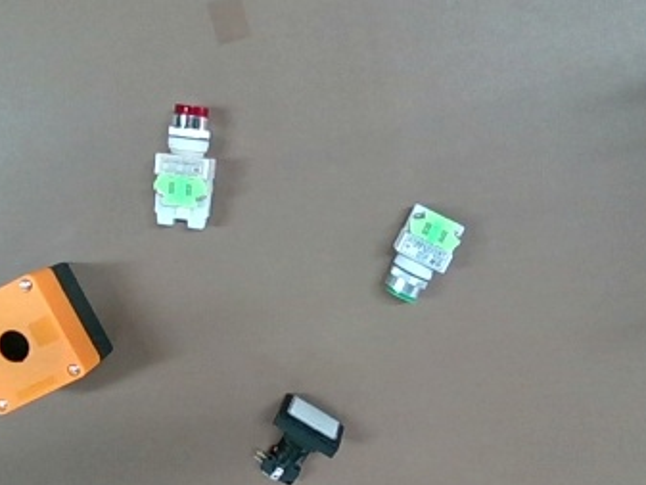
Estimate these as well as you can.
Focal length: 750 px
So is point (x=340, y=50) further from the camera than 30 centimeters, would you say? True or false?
true
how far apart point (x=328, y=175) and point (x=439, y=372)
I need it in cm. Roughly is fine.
17 centimeters
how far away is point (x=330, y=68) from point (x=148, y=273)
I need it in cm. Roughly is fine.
20 centimeters
